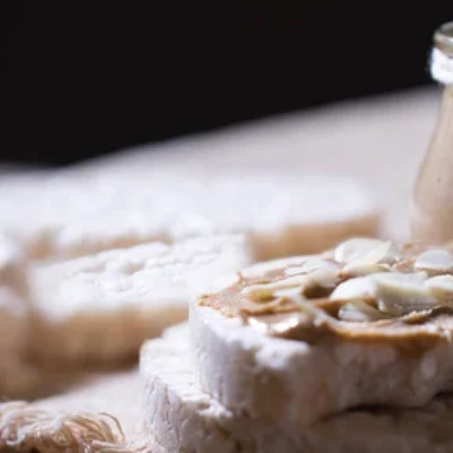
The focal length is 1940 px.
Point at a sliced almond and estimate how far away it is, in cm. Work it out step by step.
Position in the image: (401, 293)
Opposite edges: (365, 279), (438, 301)
Size in pixels = sqrt((438 - 365)^2 + (301 - 279)^2) = 76 px
Real size: about 1.3 cm
Depth = focal length * real size / size in pixels = 1940 * 1.3 / 76 = 33.2 cm
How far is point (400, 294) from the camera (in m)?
0.32
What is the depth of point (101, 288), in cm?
40.4
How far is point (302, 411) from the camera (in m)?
0.31
